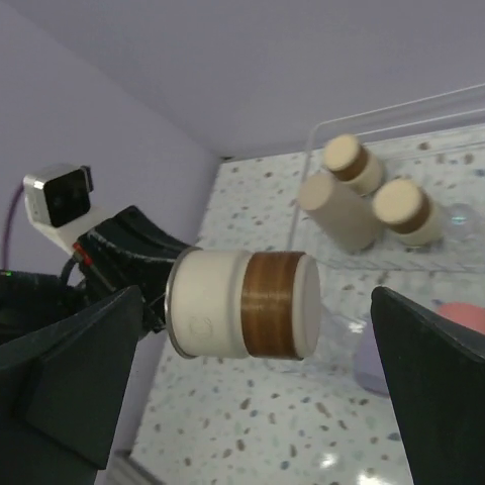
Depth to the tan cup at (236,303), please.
24.1 cm
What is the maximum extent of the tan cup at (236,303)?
10.0 cm
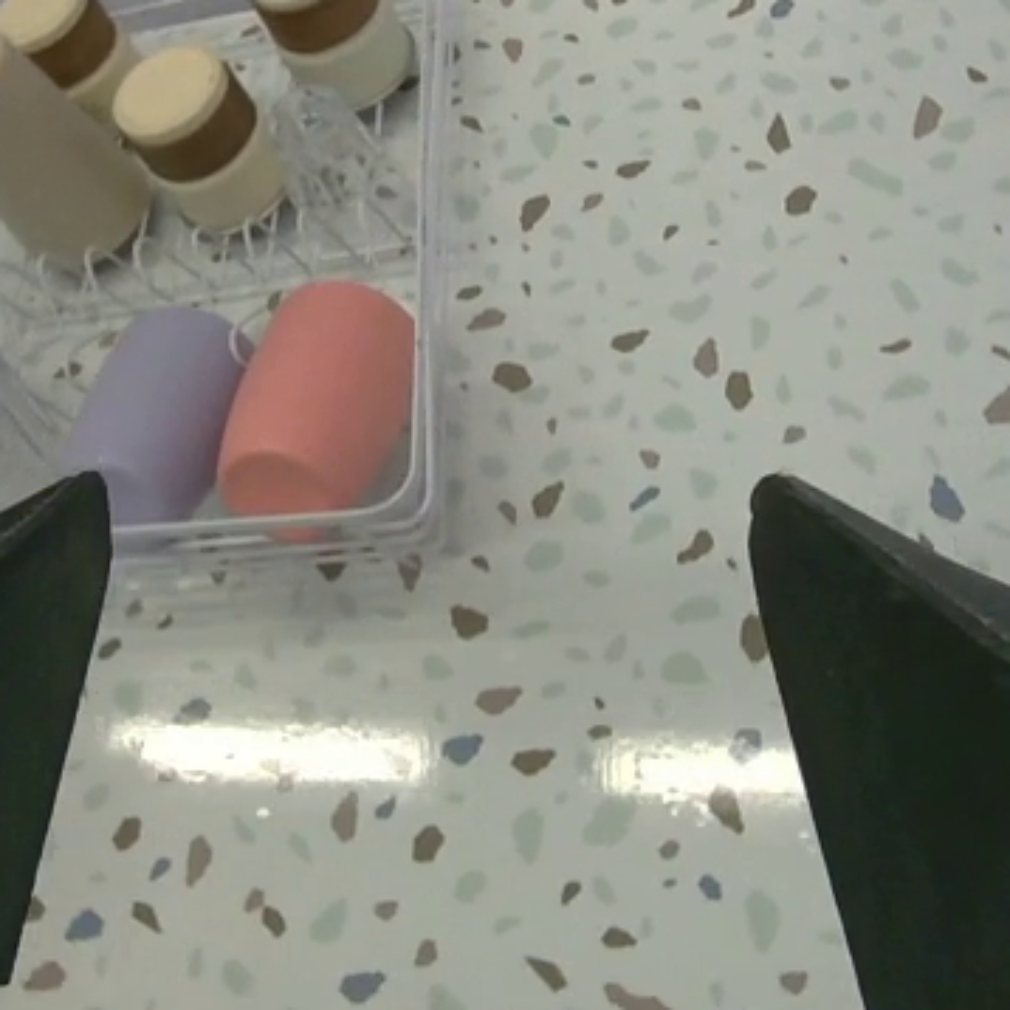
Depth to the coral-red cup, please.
44.4 cm
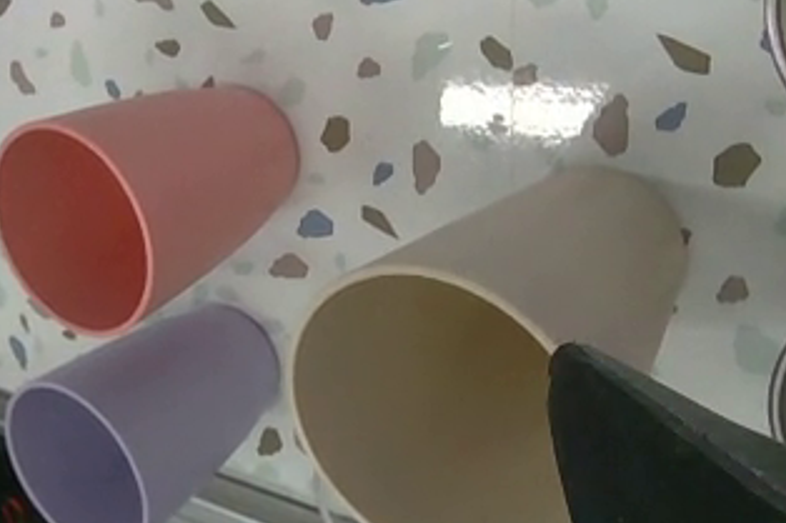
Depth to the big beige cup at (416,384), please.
29.2 cm
